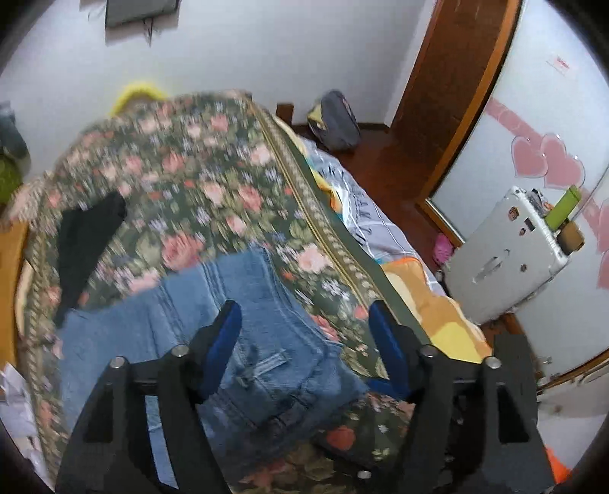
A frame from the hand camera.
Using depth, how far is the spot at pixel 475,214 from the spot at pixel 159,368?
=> The Euclidean distance from the spot at pixel 475,214 to the spot at pixel 159,368 measures 141.6 cm.
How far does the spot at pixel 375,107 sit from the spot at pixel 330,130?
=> Going straight from the spot at pixel 330,130 to the spot at pixel 375,107 covers 74.4 cm.
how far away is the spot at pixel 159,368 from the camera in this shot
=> The spot at pixel 159,368 is at a depth of 6.5 cm.
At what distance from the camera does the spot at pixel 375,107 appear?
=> The spot at pixel 375,107 has a depth from the camera of 183.8 cm.
